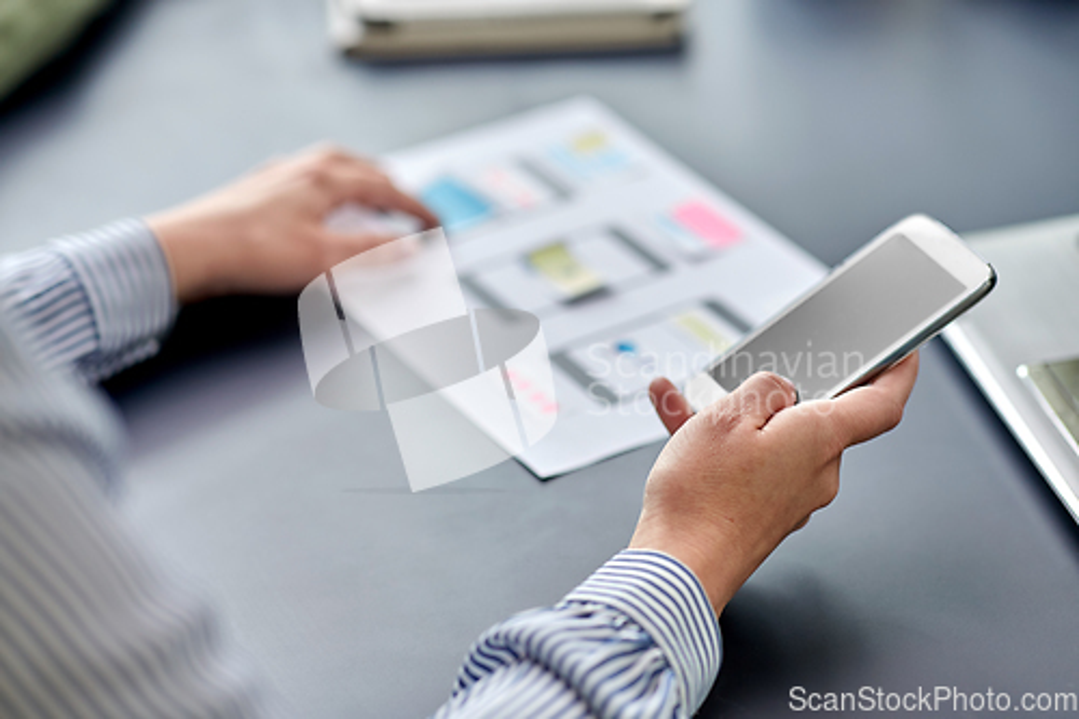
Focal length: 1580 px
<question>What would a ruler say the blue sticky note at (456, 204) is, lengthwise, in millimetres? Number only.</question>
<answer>44</answer>
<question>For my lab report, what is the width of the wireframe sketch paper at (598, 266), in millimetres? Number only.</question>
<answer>205</answer>
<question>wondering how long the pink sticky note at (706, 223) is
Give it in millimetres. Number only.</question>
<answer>43</answer>
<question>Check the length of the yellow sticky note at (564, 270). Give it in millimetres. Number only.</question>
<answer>45</answer>
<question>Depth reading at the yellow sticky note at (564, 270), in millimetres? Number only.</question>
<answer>925</answer>
